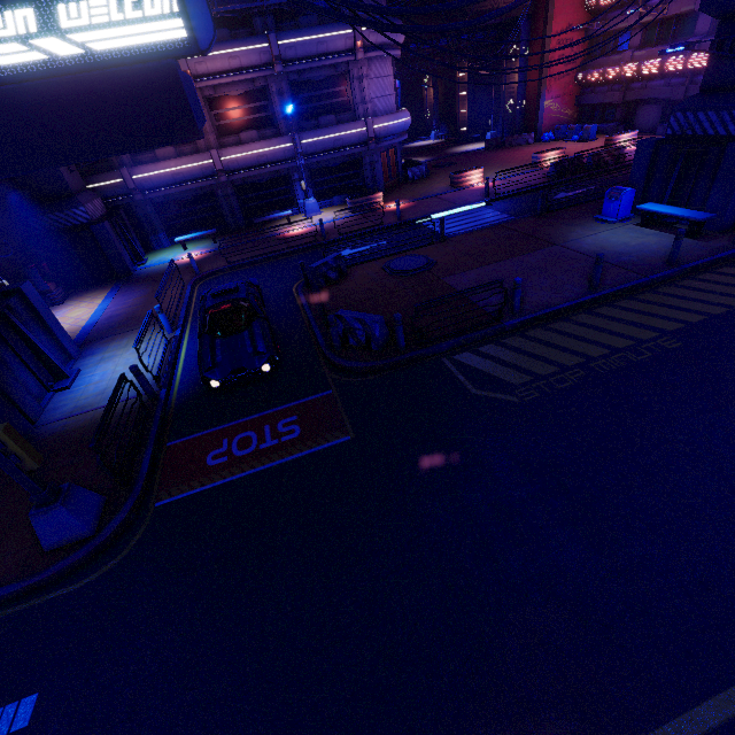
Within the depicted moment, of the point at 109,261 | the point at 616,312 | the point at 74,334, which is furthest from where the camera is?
the point at 109,261

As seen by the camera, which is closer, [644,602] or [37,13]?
[37,13]

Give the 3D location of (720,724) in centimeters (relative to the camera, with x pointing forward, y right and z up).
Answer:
(388, 372, -376)

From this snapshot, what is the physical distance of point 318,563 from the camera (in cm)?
593

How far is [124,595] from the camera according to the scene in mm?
6008

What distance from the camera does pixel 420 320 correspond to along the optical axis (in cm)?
1123

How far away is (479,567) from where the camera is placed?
5.49 metres

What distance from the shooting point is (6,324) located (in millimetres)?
10250

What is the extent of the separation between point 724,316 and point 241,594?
12.6 metres

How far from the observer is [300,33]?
66.2ft

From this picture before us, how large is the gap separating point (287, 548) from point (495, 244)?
46.0 ft

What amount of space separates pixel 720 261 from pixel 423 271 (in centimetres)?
938

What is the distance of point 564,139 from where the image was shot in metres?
32.5

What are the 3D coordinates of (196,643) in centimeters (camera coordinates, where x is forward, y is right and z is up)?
(527, -245, -396)

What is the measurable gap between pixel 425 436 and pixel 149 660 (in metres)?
5.66

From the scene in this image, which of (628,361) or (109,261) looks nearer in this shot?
(628,361)

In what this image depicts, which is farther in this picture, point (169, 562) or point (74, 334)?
point (74, 334)

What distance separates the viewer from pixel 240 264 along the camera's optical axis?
1886cm

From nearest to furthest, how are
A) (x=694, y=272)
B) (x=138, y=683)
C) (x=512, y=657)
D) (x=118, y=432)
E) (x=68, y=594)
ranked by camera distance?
(x=512, y=657)
(x=138, y=683)
(x=68, y=594)
(x=118, y=432)
(x=694, y=272)

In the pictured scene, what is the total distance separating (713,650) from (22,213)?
93.6ft

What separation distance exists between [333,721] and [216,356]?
7.81 meters

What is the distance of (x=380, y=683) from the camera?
4582mm

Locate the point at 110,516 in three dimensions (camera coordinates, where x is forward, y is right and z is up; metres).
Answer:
(7.11, -4.97, -2.88)
